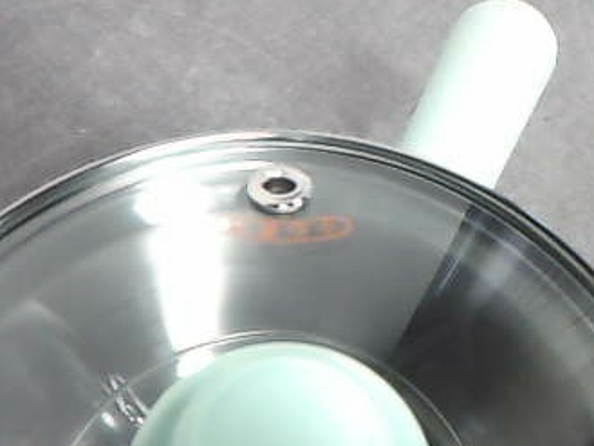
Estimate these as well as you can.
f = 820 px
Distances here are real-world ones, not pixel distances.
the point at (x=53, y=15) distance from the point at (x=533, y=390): 0.293 meters
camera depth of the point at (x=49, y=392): 0.165 meters
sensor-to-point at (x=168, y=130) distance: 0.353 meters
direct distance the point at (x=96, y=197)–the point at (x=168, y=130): 0.188 meters
